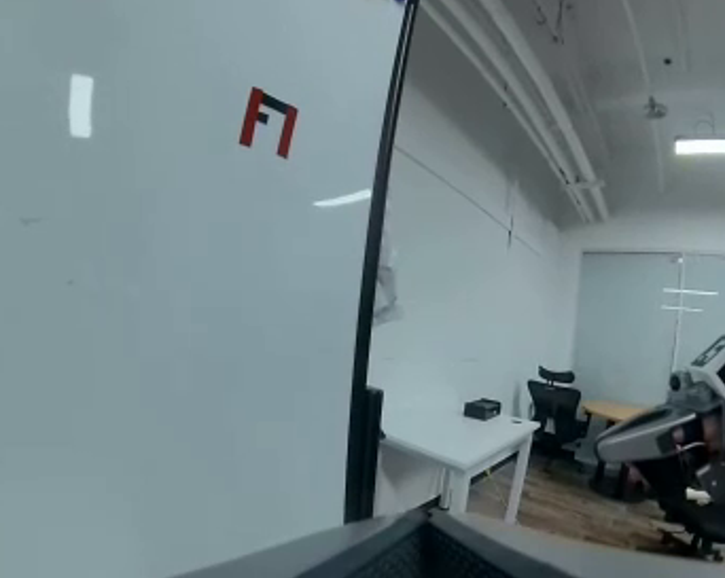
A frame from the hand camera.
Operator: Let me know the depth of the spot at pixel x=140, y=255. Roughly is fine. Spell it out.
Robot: Twenty-two centimetres
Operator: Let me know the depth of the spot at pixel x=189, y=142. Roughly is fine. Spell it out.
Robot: Twenty-four centimetres
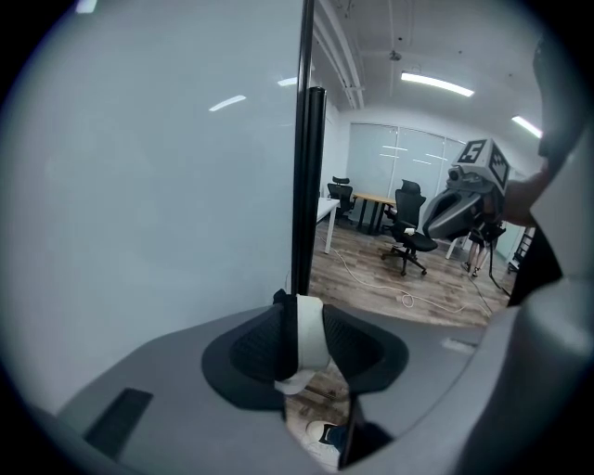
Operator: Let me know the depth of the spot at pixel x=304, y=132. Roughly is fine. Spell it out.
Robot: Twelve centimetres
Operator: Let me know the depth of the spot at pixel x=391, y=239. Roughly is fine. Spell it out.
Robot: Two hundred fifty-seven centimetres
